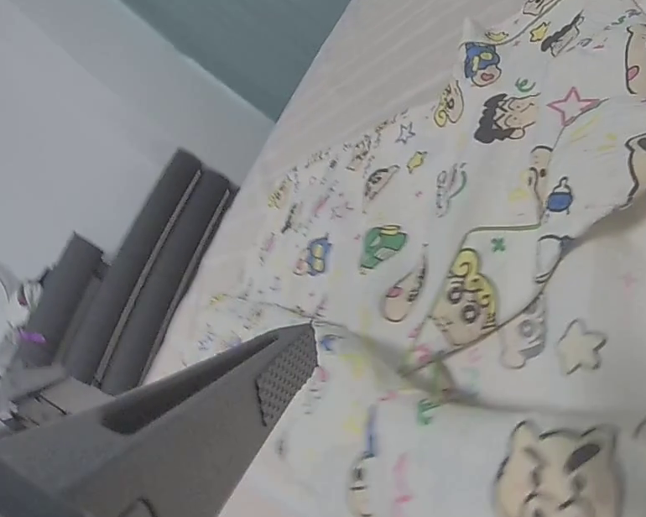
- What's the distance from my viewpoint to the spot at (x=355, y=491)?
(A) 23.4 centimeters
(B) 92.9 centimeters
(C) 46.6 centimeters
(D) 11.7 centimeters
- A
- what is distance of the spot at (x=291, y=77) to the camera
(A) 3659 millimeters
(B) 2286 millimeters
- B
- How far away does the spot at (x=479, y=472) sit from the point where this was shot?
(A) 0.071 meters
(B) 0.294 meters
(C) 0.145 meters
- C
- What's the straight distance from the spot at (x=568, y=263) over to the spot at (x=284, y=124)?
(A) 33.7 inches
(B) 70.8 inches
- A
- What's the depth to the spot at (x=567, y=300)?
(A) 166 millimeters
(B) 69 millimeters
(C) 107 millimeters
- A
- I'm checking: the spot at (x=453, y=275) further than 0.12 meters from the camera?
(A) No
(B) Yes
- B
